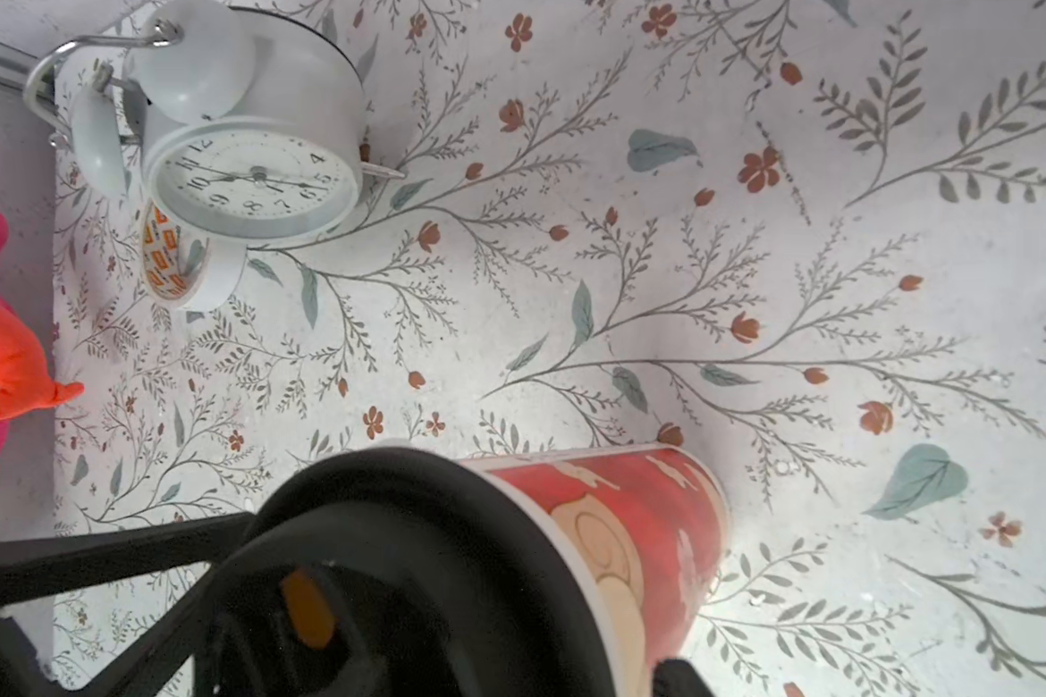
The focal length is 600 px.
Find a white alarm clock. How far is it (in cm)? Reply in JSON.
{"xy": [243, 103], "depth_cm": 26.0}
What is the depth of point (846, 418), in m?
0.228
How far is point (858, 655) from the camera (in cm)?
22.3
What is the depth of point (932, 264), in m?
0.216
